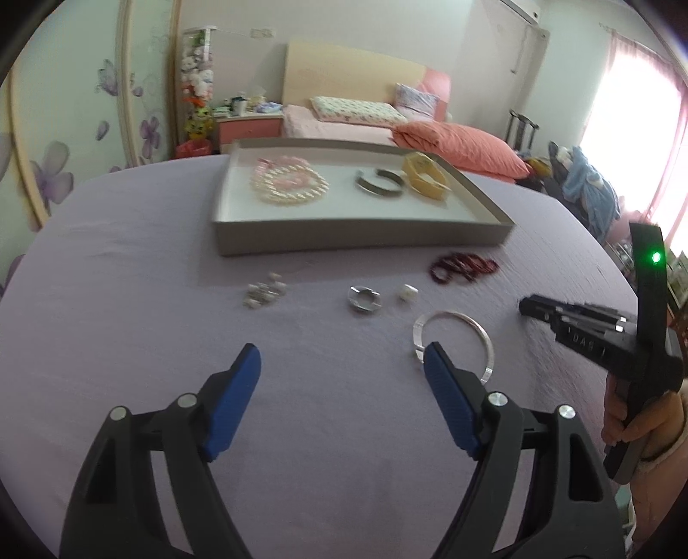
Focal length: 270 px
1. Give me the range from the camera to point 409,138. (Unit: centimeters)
about 135.2 cm
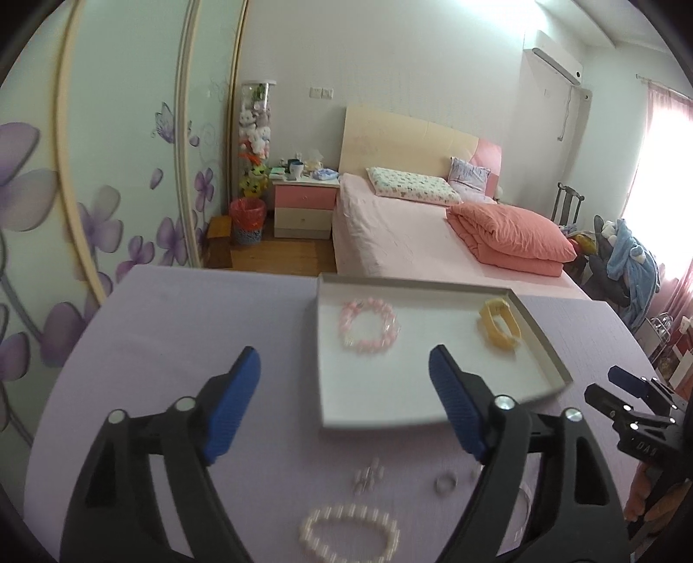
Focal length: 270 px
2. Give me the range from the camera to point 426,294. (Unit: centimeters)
about 38.3 cm
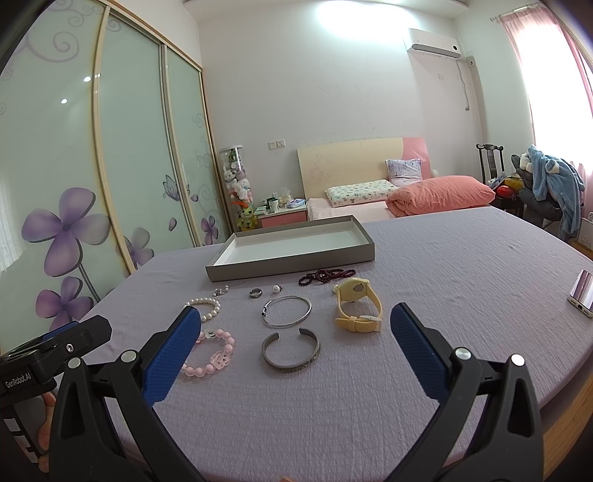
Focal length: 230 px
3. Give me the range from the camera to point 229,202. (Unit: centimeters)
about 250.0 cm
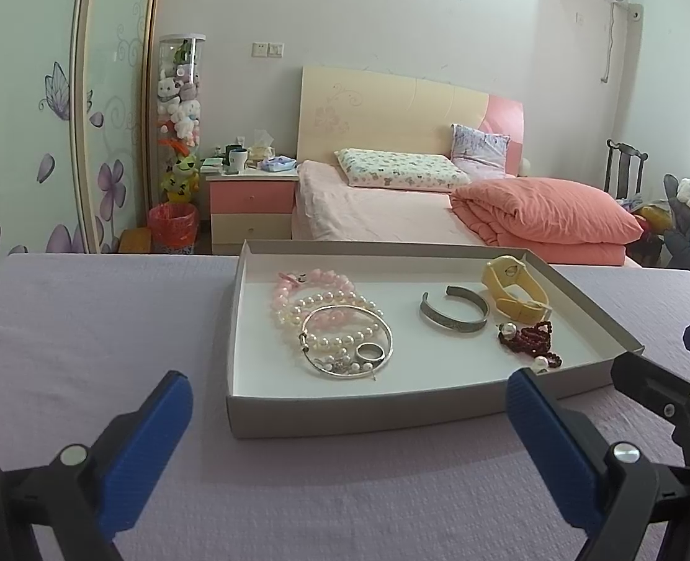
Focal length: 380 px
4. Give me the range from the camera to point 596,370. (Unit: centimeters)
about 23.7 cm
